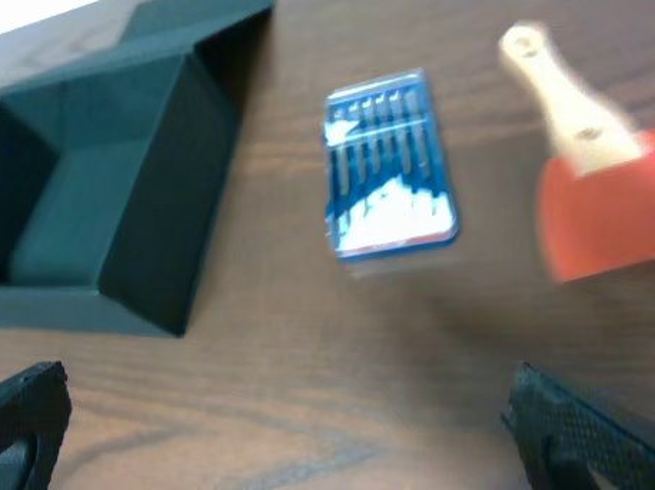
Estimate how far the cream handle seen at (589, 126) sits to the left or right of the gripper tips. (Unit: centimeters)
16.5 cm to the right
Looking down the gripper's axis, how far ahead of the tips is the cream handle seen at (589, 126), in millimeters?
182 mm
